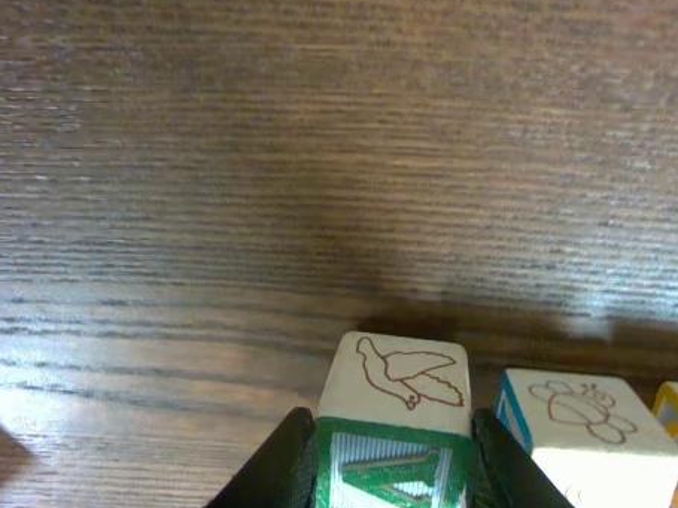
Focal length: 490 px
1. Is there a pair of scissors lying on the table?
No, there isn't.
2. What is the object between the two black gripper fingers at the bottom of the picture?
It is a toy block with a bird drawn on its top and green on the side facing the camera.
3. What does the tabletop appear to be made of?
Dark brown wood
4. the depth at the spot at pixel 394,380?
9.4 cm
